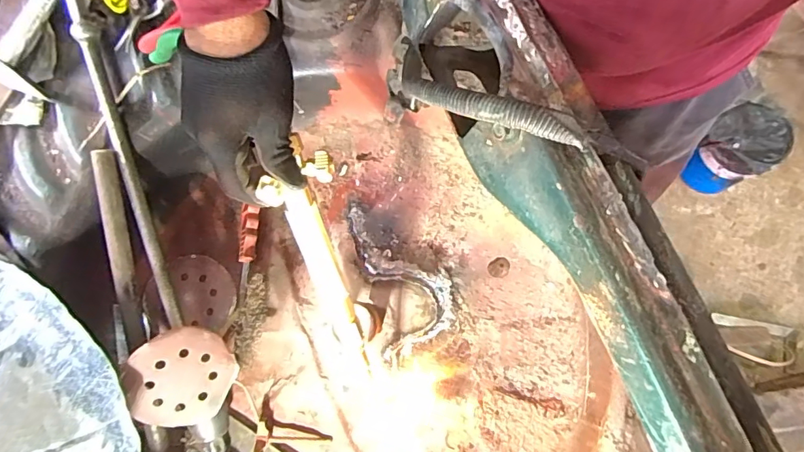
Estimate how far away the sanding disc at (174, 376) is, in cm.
52.2
